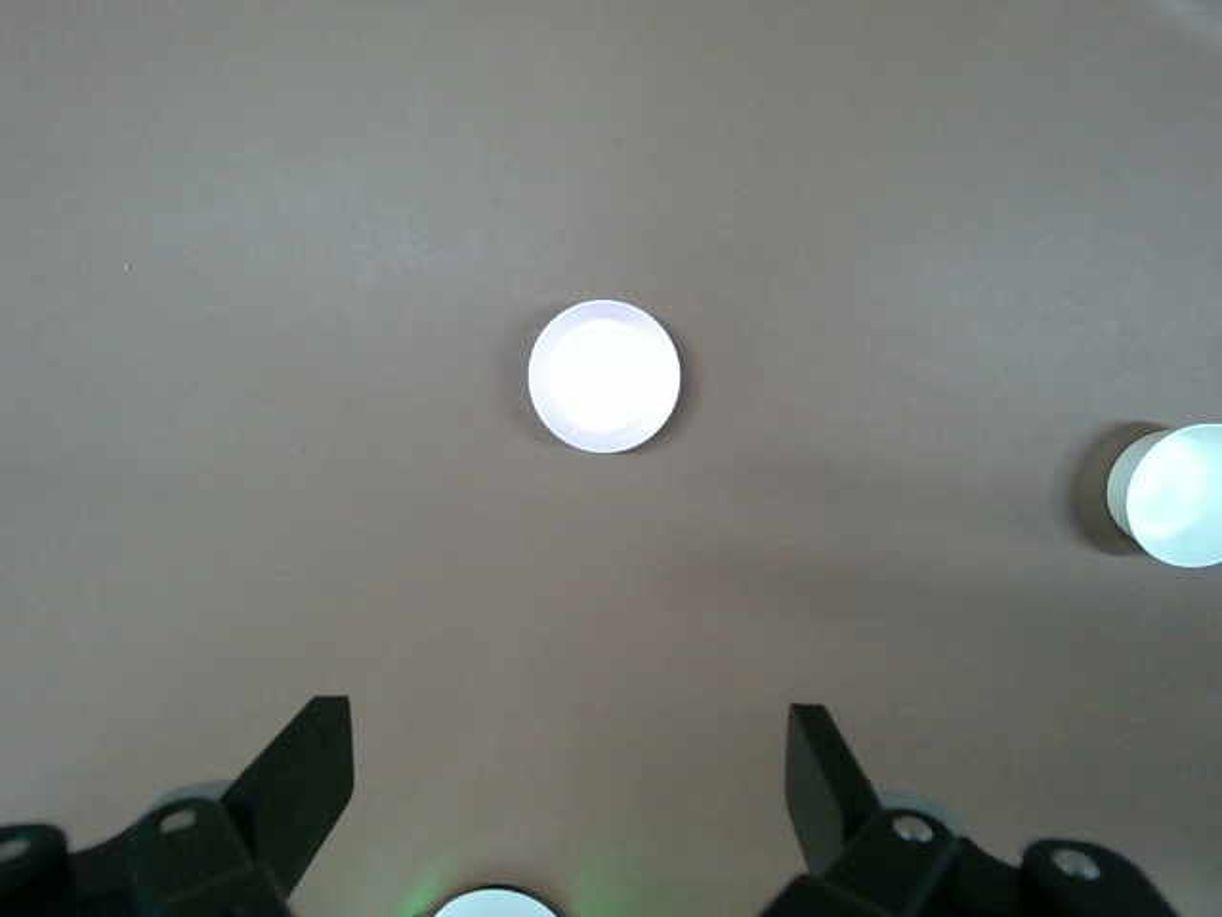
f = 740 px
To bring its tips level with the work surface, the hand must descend 48 centimeters.
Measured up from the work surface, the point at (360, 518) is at 0 centimeters.
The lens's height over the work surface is 63 centimeters.
